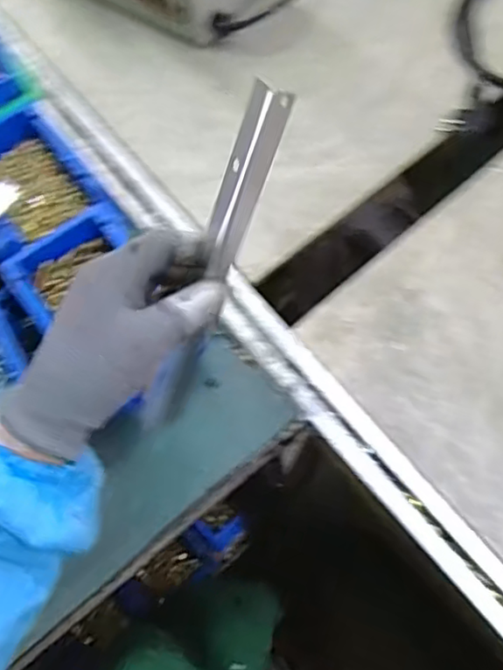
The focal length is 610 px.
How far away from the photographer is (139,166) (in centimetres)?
67.3

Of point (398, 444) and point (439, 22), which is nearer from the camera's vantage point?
point (398, 444)

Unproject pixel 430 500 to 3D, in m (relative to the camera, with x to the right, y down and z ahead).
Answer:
(0.152, 0.138, 0.536)

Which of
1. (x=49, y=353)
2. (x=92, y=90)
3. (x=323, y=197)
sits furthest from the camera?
(x=92, y=90)

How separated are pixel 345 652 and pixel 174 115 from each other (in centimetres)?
91.9

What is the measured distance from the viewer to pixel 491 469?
21.01 inches

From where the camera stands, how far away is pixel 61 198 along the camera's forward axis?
59.7cm

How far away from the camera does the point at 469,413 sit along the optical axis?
54.8 centimetres

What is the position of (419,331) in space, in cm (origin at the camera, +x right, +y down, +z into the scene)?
(16.0, -0.4, 58.5)

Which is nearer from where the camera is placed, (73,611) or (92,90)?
(73,611)

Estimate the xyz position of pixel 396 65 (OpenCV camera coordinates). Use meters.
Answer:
(0.172, -0.319, 0.690)

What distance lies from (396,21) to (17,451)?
665 mm

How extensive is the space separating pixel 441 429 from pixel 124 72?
1.793 feet

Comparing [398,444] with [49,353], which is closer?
[49,353]

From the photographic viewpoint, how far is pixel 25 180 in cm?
62.3

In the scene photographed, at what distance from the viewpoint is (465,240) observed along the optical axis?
61.1 centimetres

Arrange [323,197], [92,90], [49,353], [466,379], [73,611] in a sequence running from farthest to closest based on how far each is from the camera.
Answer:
[92,90] → [323,197] → [466,379] → [73,611] → [49,353]

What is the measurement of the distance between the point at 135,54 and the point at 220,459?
0.507m

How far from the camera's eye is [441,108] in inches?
25.86

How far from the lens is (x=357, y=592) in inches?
44.00

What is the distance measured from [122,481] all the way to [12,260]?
0.693 feet

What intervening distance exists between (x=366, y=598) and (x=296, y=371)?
27.15 inches

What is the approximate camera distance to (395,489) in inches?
21.40
